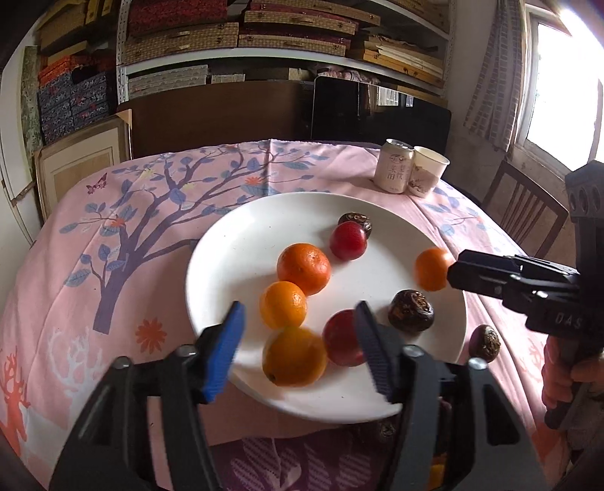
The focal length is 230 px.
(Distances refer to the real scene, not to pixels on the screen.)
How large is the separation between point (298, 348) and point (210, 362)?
67 millimetres

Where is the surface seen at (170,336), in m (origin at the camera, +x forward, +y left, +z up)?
(0.162, 0.106, -0.073)

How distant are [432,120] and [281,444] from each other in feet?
5.15

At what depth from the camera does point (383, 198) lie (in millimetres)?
372

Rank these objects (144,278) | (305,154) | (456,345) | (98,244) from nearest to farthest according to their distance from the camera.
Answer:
1. (456,345)
2. (144,278)
3. (98,244)
4. (305,154)

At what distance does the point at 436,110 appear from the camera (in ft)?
3.45

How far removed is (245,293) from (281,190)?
0.20 metres

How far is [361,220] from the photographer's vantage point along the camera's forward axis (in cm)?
25.9

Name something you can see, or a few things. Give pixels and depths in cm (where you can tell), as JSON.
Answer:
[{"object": "drink can", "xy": [395, 165], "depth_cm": 35.7}, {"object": "paper cup", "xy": [428, 172], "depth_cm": 35.3}, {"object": "passion fruit", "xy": [485, 343], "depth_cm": 15.4}, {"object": "orange", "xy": [294, 356], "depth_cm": 12.4}, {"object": "chair", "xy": [524, 211]}, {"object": "white plate", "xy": [241, 241], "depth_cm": 23.6}]

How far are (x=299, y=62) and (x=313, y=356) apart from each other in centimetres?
131.1

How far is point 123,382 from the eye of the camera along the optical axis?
0.05 metres

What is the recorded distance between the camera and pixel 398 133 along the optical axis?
43.54 inches

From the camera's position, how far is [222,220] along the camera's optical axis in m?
0.23

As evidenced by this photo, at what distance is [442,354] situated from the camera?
0.468ft

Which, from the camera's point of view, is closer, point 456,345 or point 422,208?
point 456,345

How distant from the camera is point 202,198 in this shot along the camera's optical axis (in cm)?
32.0

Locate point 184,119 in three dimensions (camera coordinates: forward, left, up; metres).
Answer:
(0.835, 0.515, 0.584)

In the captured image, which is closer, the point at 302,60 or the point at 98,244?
the point at 98,244
